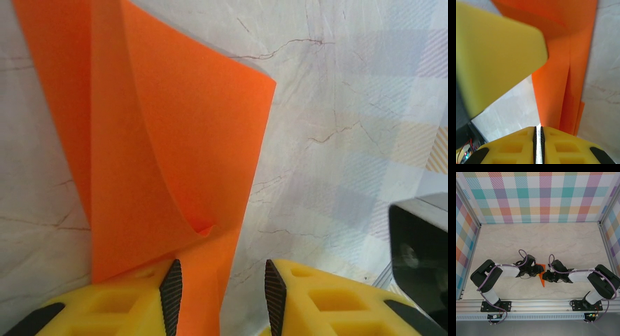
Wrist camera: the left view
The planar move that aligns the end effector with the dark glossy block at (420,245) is 7.4 cm to the right and 0.2 cm up.
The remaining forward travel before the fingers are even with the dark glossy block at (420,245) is 1.1 cm.
